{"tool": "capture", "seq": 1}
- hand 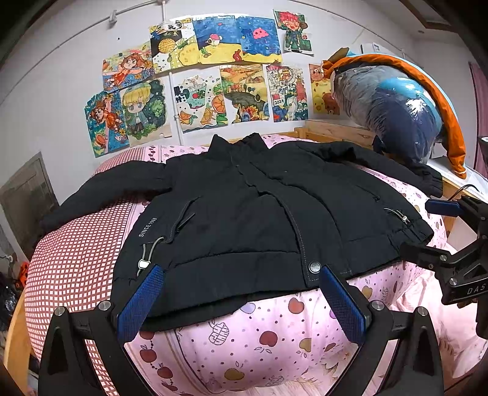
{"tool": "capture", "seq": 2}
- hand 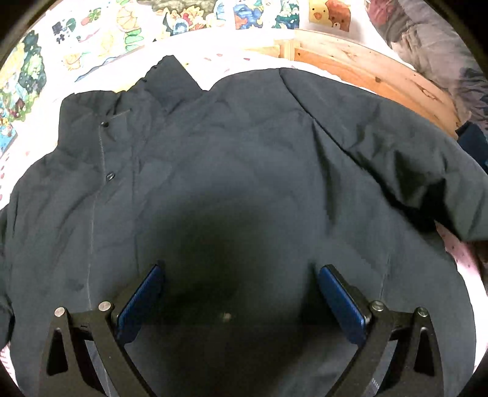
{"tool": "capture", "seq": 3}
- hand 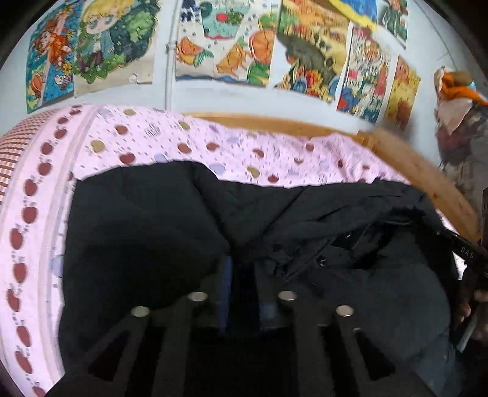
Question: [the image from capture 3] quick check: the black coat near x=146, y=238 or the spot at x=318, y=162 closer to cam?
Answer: black coat near x=146, y=238

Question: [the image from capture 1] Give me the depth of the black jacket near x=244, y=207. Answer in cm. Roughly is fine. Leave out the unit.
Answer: 26

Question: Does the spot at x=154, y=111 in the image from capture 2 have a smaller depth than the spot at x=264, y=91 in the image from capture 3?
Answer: yes

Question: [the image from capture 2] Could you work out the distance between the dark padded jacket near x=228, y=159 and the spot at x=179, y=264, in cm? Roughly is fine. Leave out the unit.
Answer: 9

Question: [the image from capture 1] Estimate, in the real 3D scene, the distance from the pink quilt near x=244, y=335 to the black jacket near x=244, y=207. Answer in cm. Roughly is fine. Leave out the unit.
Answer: 16

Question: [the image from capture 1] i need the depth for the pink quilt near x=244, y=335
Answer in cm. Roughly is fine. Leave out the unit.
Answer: 16

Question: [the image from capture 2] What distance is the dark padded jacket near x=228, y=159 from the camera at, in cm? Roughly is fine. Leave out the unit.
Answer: 14

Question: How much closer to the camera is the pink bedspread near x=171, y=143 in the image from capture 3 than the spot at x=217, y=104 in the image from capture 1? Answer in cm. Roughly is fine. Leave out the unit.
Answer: 70

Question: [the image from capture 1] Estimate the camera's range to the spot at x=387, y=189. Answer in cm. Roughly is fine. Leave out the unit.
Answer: 32

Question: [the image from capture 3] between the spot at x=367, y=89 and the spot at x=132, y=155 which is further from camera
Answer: spot at x=367, y=89

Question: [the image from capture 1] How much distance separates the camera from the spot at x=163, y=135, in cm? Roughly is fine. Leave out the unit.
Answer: 91

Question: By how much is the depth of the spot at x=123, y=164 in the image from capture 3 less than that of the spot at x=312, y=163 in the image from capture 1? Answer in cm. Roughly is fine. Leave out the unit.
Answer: 35

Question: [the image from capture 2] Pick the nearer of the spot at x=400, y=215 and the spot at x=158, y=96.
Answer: spot at x=400, y=215

